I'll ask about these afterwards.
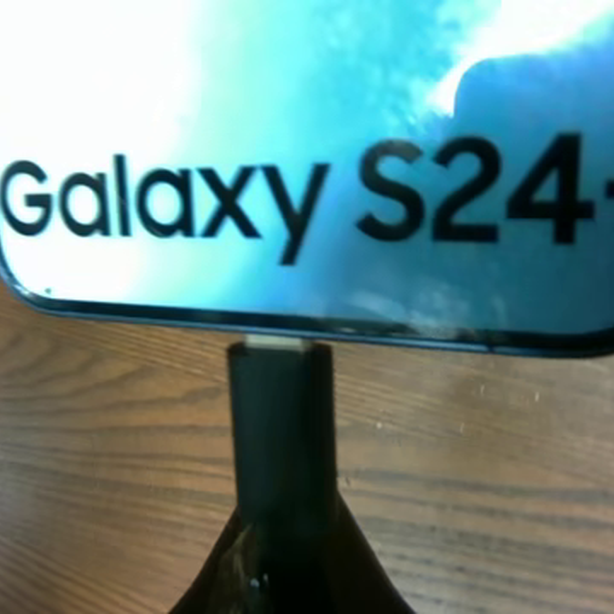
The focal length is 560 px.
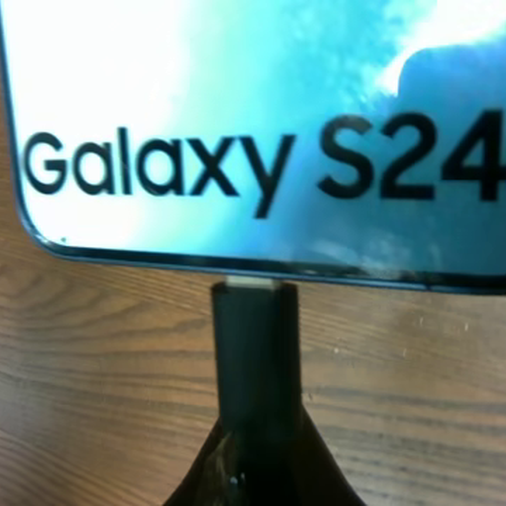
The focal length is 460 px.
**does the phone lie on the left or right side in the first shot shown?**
right

